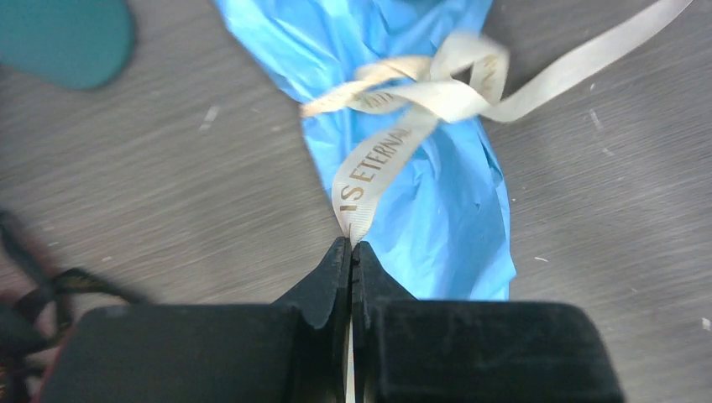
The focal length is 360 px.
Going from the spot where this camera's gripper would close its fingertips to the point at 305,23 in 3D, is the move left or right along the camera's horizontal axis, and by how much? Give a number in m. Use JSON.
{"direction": "left", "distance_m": 0.034}

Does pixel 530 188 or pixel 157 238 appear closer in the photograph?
pixel 530 188

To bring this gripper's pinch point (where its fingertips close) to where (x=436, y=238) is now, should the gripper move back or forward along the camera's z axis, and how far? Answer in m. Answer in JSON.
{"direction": "forward", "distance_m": 0.112}

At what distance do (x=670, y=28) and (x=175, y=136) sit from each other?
15.68 inches

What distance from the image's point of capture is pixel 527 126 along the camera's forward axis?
10.96 inches

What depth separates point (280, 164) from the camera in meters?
0.303

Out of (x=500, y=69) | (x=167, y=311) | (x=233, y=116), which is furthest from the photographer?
(x=233, y=116)

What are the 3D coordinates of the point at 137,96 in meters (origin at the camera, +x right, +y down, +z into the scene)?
(-0.193, -0.095, 0.318)

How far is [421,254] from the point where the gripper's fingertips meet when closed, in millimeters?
127

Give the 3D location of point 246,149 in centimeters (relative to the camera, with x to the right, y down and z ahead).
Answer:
(-9.2, -4.6, 30.7)

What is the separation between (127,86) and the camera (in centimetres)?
31.9

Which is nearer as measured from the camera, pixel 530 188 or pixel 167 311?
pixel 167 311

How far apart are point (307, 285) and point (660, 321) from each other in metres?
0.306

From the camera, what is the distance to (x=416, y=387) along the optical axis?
0.098 feet

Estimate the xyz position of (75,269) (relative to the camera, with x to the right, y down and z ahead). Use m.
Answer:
(-0.255, 0.059, 0.327)

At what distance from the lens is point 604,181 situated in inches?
10.74

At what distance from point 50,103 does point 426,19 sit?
340 mm

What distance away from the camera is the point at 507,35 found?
10.96 inches

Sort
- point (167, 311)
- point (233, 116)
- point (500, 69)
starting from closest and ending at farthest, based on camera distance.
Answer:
point (167, 311), point (500, 69), point (233, 116)

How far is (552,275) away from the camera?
27.9cm

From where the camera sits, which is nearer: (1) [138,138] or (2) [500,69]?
(2) [500,69]

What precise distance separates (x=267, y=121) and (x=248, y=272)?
5.07 inches

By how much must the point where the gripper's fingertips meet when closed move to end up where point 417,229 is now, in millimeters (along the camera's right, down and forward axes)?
(48, 1, 115)

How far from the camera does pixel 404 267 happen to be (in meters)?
0.265

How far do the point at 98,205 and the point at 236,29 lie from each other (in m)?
0.205

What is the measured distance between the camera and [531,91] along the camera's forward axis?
273 mm

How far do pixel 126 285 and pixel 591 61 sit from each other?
1.402 ft
